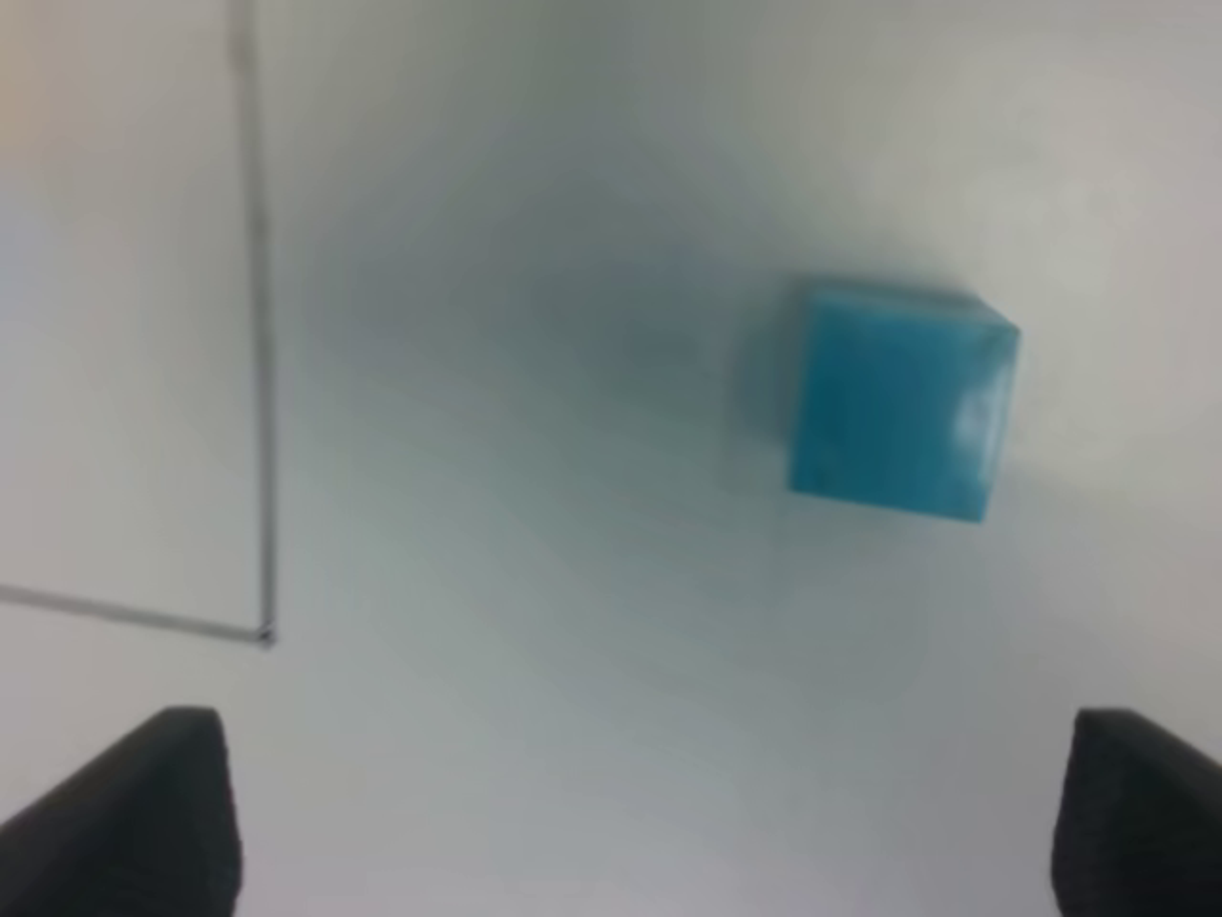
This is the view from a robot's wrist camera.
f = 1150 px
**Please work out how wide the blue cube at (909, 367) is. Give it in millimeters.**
44

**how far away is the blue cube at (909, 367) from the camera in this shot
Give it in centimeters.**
25.8

